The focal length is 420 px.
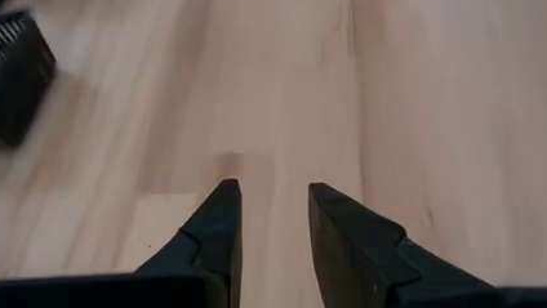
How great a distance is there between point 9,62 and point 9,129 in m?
0.05

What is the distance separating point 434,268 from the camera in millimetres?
68

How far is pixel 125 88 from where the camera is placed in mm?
313

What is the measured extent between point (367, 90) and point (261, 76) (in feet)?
0.24

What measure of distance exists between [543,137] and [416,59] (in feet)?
0.26

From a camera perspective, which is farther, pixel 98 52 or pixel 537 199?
pixel 98 52

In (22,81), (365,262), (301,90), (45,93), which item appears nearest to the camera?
(365,262)

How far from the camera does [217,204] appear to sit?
9.1 centimetres

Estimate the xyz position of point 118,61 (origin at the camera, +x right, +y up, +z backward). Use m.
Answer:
(-0.127, 0.076, -0.333)

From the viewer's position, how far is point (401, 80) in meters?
0.24

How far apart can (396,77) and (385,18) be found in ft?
0.17

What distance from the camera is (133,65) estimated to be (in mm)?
325

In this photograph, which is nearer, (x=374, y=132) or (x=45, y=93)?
(x=374, y=132)

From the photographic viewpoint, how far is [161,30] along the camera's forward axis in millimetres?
338

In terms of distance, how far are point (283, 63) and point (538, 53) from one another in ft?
0.48

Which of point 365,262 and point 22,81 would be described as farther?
point 22,81

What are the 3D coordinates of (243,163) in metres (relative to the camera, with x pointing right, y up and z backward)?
(-0.018, -0.005, -0.247)

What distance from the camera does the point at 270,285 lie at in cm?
20.6

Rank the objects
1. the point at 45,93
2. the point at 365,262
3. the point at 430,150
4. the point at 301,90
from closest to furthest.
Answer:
the point at 365,262
the point at 430,150
the point at 301,90
the point at 45,93

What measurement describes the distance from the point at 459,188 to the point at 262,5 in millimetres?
199

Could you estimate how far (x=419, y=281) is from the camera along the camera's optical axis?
6.4 cm

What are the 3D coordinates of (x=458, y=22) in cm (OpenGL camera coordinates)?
(11.3, 8.1, -25.5)

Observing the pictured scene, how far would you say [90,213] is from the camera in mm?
260
